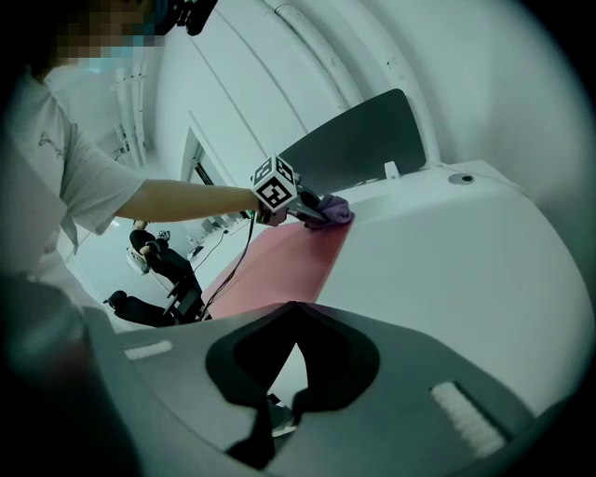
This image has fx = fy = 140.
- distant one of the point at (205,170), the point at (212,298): point at (205,170)
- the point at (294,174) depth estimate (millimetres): 298
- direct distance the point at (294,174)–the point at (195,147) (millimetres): 1753
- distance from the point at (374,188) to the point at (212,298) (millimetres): 613
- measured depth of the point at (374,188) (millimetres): 409
